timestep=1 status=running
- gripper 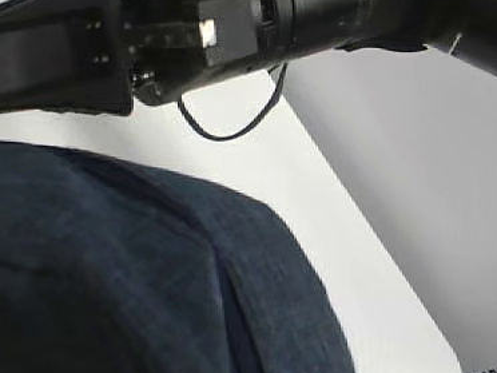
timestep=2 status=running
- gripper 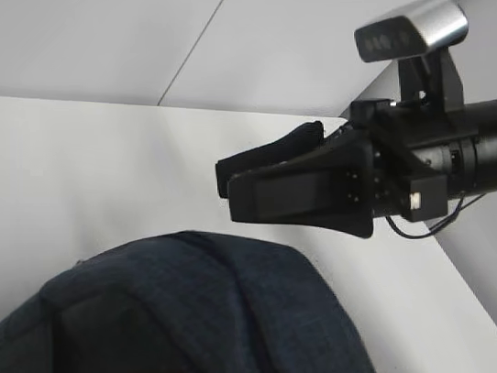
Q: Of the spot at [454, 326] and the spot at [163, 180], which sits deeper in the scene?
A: the spot at [454, 326]
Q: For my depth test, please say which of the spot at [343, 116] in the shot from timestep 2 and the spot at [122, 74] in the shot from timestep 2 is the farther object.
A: the spot at [343, 116] in the shot from timestep 2
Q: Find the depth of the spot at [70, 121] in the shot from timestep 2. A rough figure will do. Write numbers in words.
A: four hundred seventy-six millimetres
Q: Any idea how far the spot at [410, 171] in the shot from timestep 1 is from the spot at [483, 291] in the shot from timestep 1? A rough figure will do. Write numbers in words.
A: one hundred thirty-five millimetres
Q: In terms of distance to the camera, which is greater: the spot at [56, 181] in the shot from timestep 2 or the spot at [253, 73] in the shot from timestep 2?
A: the spot at [253, 73] in the shot from timestep 2
